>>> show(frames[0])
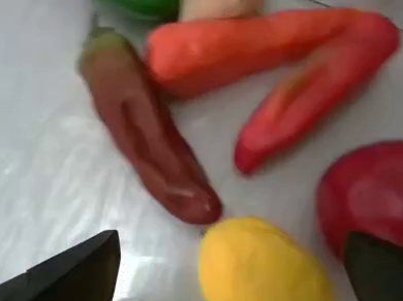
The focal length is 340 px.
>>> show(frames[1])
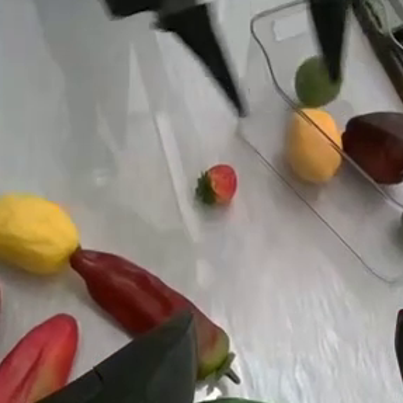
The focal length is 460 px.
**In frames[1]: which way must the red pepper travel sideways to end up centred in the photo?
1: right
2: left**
1

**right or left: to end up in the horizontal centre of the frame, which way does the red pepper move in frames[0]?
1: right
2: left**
2

